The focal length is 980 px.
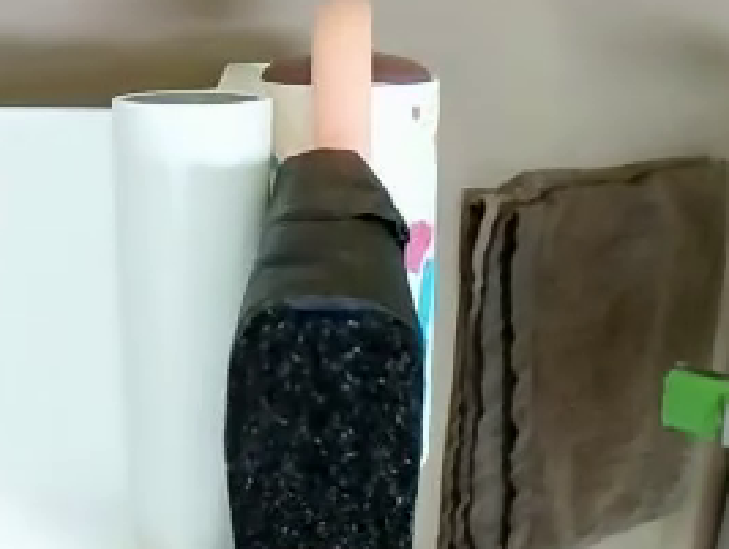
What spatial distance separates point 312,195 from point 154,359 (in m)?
0.04

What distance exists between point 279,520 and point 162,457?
6.8cm

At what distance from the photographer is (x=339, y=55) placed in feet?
0.64

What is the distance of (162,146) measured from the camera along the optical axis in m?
0.15

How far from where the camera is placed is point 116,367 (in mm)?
173

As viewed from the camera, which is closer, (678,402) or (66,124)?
(66,124)

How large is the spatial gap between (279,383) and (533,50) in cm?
26.5

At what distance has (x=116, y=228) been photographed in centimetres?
16.0

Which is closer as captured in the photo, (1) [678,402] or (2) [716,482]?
(1) [678,402]

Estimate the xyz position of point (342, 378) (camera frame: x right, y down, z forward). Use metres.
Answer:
(-0.002, 0.010, 0.097)

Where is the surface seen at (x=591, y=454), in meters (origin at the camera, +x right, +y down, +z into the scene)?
(0.096, 0.074, 0.400)

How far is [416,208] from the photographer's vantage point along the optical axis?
0.23 metres

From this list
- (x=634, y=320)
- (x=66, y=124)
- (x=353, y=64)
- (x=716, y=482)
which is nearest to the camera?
(x=66, y=124)

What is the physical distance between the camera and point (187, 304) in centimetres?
15.7

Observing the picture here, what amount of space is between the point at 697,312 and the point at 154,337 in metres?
0.34

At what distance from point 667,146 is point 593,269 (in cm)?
7.4

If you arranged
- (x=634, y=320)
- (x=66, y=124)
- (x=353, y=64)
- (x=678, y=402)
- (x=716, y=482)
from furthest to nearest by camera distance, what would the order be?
(x=716, y=482)
(x=634, y=320)
(x=678, y=402)
(x=353, y=64)
(x=66, y=124)

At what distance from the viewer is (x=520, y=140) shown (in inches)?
13.48

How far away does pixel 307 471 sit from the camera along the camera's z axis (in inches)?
3.94

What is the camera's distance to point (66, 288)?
17.4 centimetres

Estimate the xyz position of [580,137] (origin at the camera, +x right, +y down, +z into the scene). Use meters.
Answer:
(0.081, -0.053, 0.364)

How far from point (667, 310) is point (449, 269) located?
0.14 m

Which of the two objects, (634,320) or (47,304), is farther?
(634,320)
